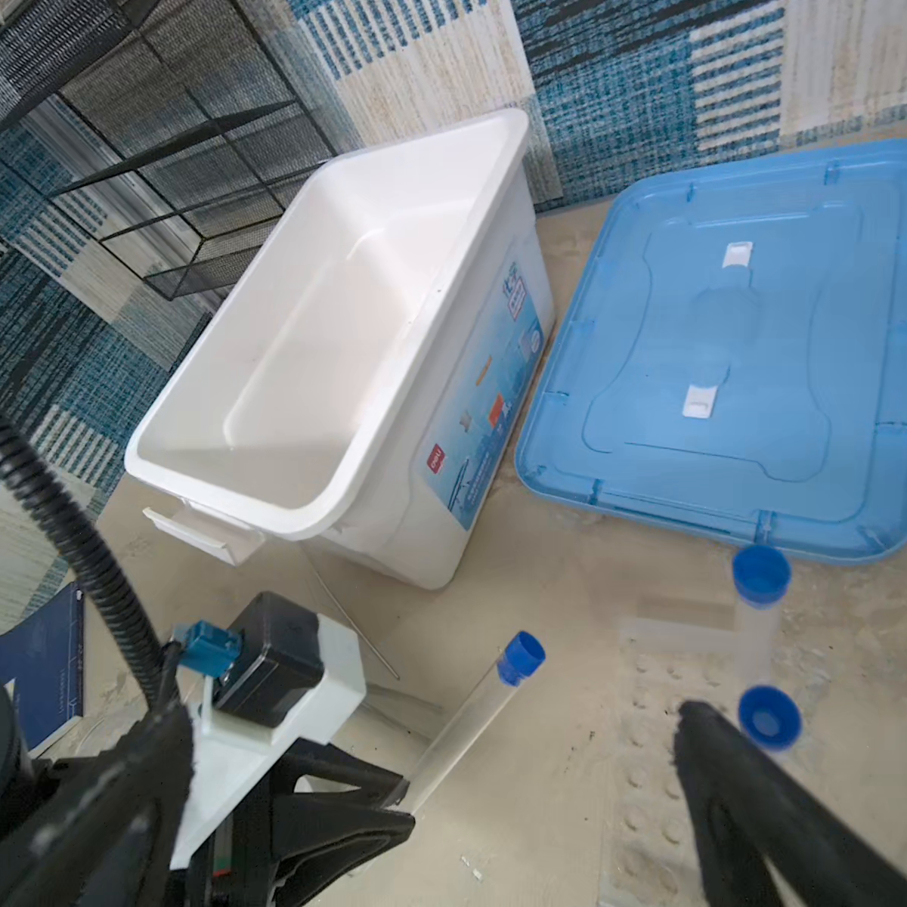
(1) To separate the blue lid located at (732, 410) from the gripper, is it good advice to move the blue lid toward the camera image's right?
Solution: Yes.
(2) If the blue lid gets towed away from the middle of the image, which side goes first, right or left?
Solution: Right.
